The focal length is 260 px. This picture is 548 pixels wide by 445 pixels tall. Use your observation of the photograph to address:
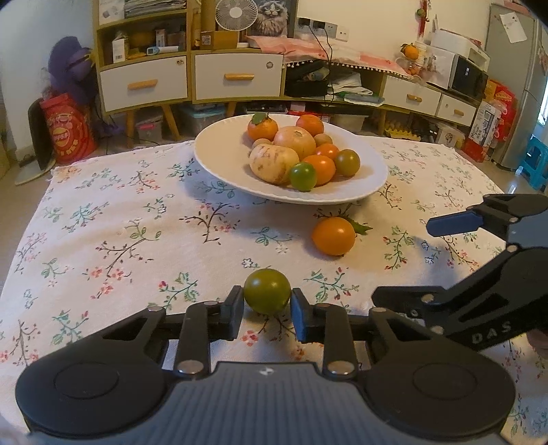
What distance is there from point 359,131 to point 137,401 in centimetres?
145.5

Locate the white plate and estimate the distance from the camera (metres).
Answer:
[219, 161], 0.247 metres

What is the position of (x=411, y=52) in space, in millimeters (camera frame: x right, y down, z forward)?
(876, -1092, 1049)

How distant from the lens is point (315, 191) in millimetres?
240

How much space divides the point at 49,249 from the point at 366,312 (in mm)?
281

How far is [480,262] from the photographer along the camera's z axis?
0.205 metres

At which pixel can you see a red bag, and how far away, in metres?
[69, 130], 0.821 metres

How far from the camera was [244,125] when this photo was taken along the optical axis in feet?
1.021

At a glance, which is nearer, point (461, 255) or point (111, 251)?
point (111, 251)

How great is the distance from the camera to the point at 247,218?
9.00 inches

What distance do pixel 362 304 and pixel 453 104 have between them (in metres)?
1.729

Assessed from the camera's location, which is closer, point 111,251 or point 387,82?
point 111,251

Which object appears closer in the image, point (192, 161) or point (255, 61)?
point (192, 161)

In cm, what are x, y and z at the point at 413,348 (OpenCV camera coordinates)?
(4.4, 3.4, 6.2)

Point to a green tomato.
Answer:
(267,291)

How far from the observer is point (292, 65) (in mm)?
899

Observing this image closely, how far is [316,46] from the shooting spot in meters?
0.888

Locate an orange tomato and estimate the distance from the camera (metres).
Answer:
(333, 236), 0.197 metres

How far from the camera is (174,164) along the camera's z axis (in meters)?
0.291

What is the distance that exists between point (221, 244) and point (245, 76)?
930mm

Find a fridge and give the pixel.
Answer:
(514,68)

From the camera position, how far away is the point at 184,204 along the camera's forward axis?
0.227 m
